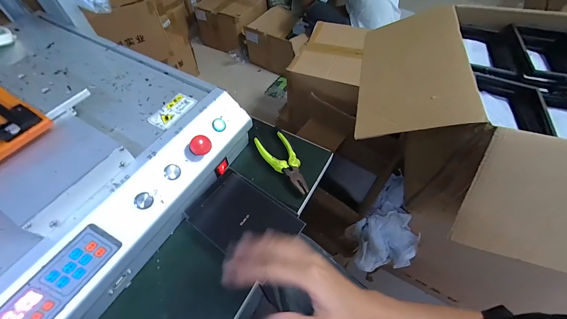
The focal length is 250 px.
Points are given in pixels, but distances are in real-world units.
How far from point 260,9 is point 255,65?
40.4cm

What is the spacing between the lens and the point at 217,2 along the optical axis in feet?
5.852

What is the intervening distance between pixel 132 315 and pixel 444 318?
1.270 ft

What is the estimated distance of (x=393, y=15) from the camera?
1499mm

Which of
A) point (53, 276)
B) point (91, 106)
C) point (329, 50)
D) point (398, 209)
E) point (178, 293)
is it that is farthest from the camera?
point (329, 50)

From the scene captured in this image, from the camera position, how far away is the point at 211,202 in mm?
388

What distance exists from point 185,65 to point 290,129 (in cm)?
96.3

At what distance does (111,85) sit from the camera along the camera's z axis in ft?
1.335

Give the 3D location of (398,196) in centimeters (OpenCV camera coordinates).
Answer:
(29.7, 9.6, 63.3)

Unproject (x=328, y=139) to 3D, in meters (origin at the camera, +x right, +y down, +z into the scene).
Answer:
(0.165, -0.072, 0.896)

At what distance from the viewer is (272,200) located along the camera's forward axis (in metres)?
0.390

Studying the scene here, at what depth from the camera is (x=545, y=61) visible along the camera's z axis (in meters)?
0.520

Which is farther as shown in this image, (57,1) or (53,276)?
(57,1)

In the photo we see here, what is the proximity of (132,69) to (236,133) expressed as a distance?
0.223m

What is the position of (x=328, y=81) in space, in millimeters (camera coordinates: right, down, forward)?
(166, -289, 913)

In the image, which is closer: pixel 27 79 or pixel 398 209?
pixel 27 79

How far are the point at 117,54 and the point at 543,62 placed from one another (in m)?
0.861

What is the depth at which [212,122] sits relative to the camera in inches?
14.77

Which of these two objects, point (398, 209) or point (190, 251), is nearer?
point (190, 251)

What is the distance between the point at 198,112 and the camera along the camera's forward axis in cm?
37.5

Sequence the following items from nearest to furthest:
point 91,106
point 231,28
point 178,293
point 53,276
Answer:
1. point 53,276
2. point 178,293
3. point 91,106
4. point 231,28

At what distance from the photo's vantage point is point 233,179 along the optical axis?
411mm
